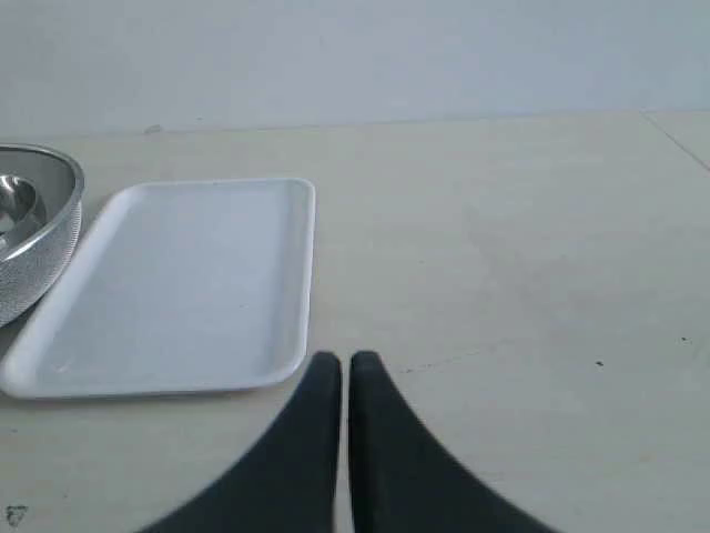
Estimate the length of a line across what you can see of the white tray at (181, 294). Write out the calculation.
Physical size ≈ 19.6 cm
Edge pixels: (50, 292), (309, 282)
Size in the image = √((309 − 50)² + (292 − 282)²) = 259 px
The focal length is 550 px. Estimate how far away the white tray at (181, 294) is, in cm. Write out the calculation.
Distance = focal length × physical size / size in the image = 550 × 19.6 / 259 = 41.6 cm
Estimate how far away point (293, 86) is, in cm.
64.6
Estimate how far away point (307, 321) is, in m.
0.39
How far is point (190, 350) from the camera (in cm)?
37.5
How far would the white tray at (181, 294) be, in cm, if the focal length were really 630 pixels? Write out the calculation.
Distance = focal length × physical size / size in the image = 630 × 19.6 / 259 = 47.7 cm
